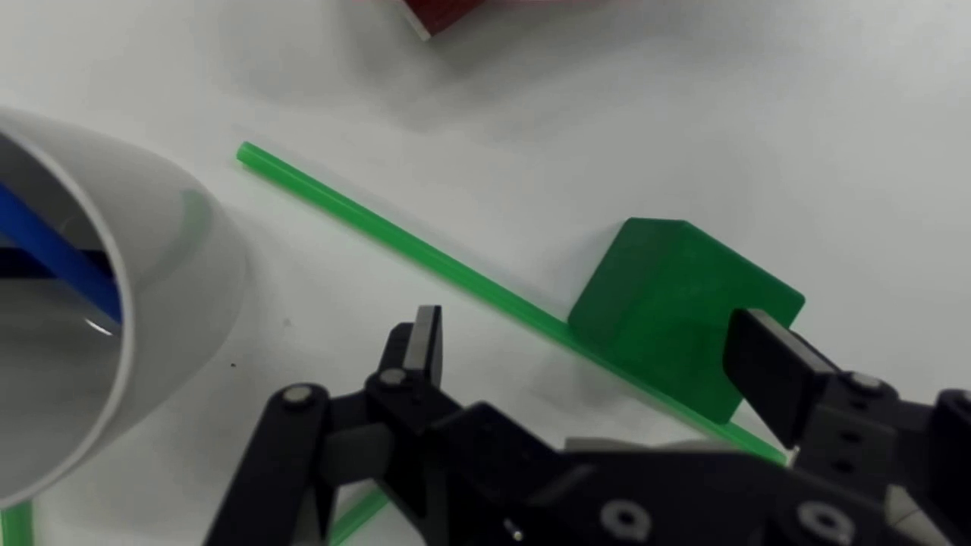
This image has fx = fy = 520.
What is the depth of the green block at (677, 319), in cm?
16.4
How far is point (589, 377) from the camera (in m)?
0.22
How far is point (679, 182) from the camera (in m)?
0.21
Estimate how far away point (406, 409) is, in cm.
10.6
